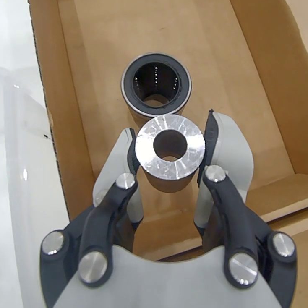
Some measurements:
Please report the distance between the lens and the spot at pixel (0, 126). Answer in metres. -> 0.205
Check whether the distance from the camera to the spot at pixel (175, 73) exceeds 0.057 m. -> yes
Depth to the black bearing at (158, 107), please. Answer in metres. -> 0.138
Is the silver metal bushing at (190, 150) at a shallower depth than the spot at pixel (83, 176)? -> yes
Looking at this photo, would you say the spot at pixel (139, 144) is nearer to the camera than the spot at pixel (44, 89)? -> yes
Roughly how far is the black bearing at (158, 107) from the silver metal bushing at (190, 150) in the actual scene (metres)? -> 0.046
Which is the more distant of the spot at pixel (241, 221) and the spot at pixel (128, 139)? -> spot at pixel (128, 139)
Length of the straight line joining the spot at pixel (139, 144) and the spot at pixel (44, 89) (metres)? -> 0.089
